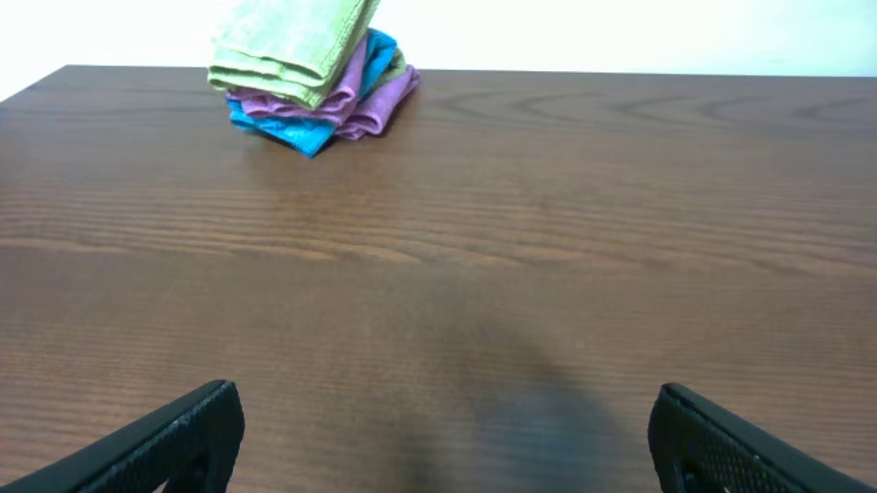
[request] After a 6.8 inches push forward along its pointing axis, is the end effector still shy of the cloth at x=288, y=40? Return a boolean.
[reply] true
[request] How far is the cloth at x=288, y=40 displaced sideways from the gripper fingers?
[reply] left by 126 millimeters
